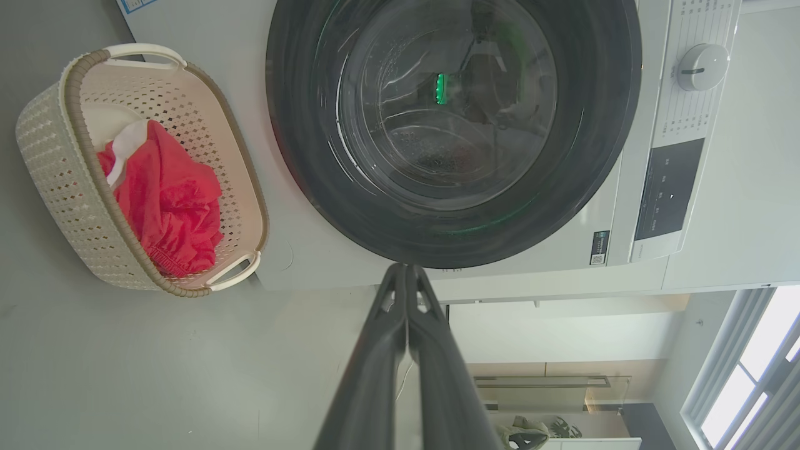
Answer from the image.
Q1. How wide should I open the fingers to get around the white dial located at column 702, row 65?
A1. 5.4 centimetres

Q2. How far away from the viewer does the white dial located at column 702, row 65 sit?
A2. 31.8 centimetres

